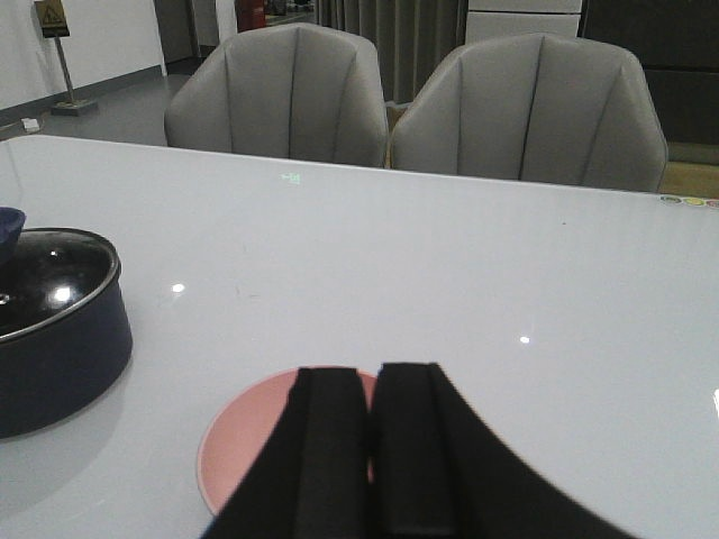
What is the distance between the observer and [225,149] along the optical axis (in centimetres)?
121.4

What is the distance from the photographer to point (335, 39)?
3.780 ft

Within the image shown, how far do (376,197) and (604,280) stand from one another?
0.328 metres

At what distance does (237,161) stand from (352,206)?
27.0cm

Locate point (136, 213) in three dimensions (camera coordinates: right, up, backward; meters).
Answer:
(-0.297, 0.058, -0.751)

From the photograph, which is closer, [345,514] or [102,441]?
[345,514]

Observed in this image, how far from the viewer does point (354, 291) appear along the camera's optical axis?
57.4cm

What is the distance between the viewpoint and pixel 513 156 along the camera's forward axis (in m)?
1.093

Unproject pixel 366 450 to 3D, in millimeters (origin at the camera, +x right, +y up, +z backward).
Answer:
(2, -32, -93)

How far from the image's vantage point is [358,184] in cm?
83.3

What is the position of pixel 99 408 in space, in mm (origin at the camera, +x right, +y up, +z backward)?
(-198, -117, -430)

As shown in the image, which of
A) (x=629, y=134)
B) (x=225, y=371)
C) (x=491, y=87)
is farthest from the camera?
(x=491, y=87)

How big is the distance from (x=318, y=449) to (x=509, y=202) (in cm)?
71.5

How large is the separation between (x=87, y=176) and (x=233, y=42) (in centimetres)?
49.0

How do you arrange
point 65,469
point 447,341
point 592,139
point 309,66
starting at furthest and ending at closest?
1. point 309,66
2. point 592,139
3. point 447,341
4. point 65,469

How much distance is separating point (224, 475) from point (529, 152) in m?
0.928

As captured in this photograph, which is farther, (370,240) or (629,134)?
(629,134)

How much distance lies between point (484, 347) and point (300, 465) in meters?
0.428

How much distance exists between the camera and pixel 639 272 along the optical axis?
59.9 centimetres

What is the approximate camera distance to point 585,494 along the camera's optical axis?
36.1cm

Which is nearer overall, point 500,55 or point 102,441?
point 102,441

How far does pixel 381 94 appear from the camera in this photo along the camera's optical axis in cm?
108.5

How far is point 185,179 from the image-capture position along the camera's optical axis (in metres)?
0.861
